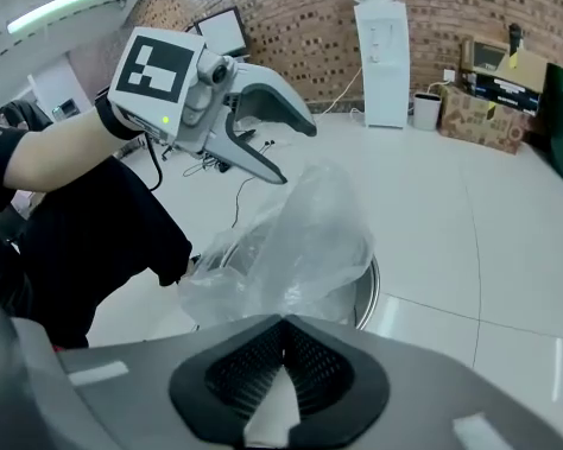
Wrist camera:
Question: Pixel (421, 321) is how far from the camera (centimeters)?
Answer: 36.7 centimeters.

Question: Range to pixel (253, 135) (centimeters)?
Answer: 161.7 centimeters.

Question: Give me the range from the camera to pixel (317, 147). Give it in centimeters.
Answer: 111.0 centimeters.

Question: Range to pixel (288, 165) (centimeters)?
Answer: 104.7 centimeters.

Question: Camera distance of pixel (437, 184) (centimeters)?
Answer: 64.6 centimeters.

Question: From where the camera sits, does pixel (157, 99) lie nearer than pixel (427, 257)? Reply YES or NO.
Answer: YES.

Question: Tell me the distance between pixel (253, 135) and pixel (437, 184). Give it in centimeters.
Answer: 153.2 centimeters.

